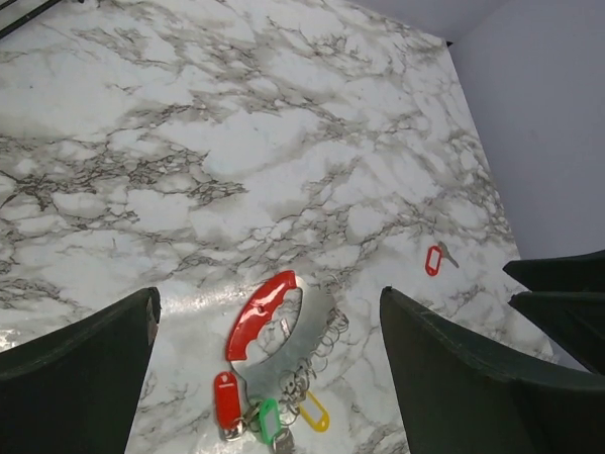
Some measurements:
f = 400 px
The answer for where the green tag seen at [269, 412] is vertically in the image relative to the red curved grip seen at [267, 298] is down.
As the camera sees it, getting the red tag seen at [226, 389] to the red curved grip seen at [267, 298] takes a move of 1 inch right, 3 inches up and 2 inches forward.
